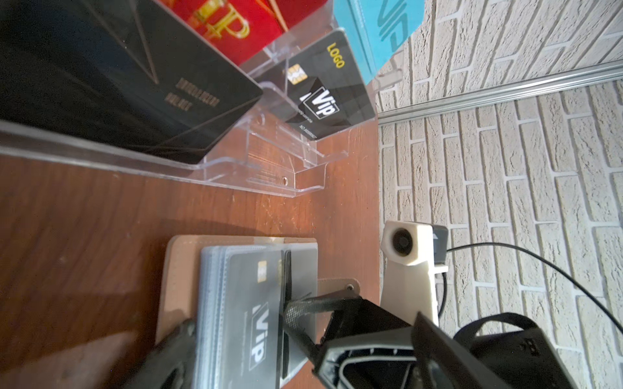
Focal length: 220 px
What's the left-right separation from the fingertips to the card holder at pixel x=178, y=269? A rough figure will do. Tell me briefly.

Approximately 2 inches to the left.

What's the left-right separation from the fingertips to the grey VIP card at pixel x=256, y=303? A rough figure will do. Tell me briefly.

Approximately 1 inch to the left.

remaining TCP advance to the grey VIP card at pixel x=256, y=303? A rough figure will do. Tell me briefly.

Roughly 1 inch.

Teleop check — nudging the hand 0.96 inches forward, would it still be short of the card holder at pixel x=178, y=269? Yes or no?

no

